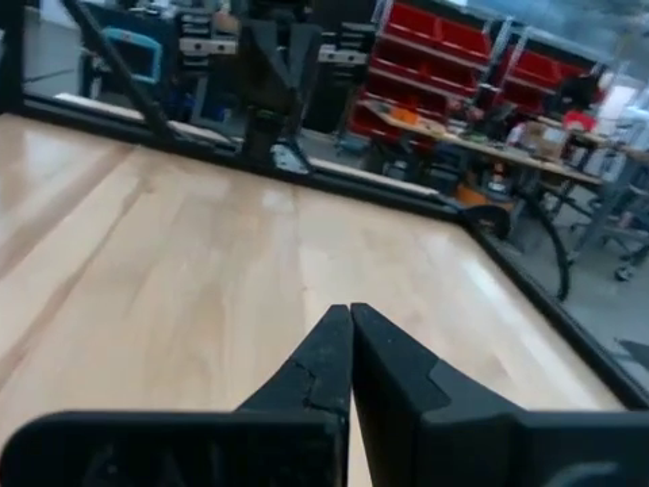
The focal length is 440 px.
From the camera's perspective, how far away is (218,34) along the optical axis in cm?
37.5

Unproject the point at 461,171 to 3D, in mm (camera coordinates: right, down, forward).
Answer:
(947, -502, 3089)

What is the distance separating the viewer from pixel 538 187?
354.7cm

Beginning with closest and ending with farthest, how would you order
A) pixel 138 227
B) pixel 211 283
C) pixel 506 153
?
pixel 211 283, pixel 138 227, pixel 506 153

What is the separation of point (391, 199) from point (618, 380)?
397mm

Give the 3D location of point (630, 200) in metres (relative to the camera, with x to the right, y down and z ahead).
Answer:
(2.399, -0.334, 3.533)

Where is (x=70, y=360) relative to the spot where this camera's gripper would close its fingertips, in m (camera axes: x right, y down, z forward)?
(-0.162, 0.053, 0.151)

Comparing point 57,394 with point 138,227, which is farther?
point 138,227

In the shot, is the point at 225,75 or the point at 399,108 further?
the point at 399,108

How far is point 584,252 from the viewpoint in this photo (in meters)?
3.639

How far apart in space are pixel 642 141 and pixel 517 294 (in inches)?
126.22

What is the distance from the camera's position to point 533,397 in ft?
1.246

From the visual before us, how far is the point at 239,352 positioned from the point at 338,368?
261 mm

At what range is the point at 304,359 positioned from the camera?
0.074 meters

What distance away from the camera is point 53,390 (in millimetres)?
239

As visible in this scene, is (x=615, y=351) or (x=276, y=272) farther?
(x=615, y=351)

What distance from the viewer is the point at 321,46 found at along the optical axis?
391 mm

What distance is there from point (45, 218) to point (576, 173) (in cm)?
362.3

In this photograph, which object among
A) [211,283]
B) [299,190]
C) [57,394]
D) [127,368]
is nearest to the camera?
[57,394]

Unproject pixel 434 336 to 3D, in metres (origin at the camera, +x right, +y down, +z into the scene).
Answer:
(0.103, 0.087, 0.418)

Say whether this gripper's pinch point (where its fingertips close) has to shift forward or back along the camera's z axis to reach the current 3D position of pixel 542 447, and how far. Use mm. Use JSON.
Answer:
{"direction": "back", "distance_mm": 74}

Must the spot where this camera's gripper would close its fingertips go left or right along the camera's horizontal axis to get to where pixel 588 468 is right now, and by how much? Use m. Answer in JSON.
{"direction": "right", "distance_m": 0.017}

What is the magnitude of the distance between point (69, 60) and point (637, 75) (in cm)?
515.2

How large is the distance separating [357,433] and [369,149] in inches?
117.56

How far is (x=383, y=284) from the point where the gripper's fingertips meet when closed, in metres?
0.373

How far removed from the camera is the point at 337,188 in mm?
700

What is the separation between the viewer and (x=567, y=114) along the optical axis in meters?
3.835
